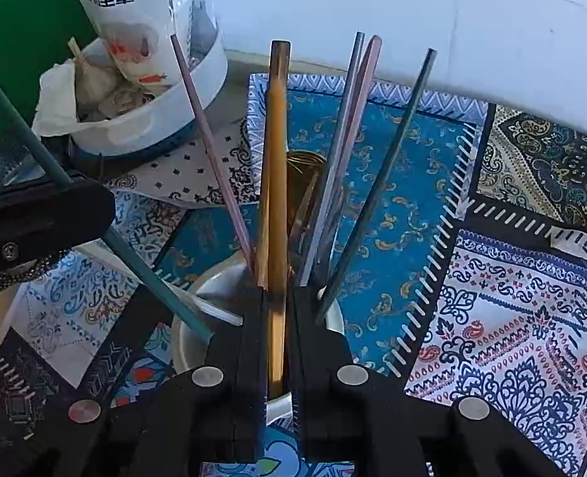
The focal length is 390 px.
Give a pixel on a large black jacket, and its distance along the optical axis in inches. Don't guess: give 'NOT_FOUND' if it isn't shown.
NOT_FOUND
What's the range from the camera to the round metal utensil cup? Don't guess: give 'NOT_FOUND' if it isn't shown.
8.7 inches
